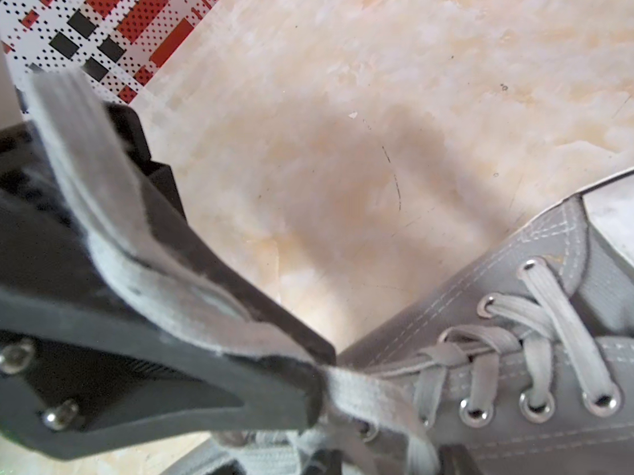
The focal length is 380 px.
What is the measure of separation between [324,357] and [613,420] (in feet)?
0.256

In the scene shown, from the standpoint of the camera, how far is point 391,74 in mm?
257

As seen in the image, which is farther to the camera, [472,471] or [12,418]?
[12,418]

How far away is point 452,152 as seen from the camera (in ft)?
0.656

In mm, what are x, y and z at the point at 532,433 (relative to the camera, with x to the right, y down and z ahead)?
(59, 50, 93)

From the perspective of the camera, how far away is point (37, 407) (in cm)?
9.6

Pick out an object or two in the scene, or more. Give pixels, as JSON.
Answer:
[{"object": "lace", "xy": [119, 208]}]

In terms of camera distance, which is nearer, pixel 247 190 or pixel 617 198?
pixel 617 198

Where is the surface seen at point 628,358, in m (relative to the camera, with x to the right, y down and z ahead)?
(0.084, 0.030, 0.089)

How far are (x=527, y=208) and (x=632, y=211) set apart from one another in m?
0.058

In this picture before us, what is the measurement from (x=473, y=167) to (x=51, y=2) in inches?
20.22

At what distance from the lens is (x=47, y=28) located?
0.500 metres

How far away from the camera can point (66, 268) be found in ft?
0.265

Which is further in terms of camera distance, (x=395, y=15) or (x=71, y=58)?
(x=71, y=58)

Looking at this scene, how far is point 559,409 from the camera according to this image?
93mm

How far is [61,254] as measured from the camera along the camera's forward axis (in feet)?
0.270

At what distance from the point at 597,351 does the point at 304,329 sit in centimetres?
8.0

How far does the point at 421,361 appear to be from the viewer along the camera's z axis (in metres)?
0.112
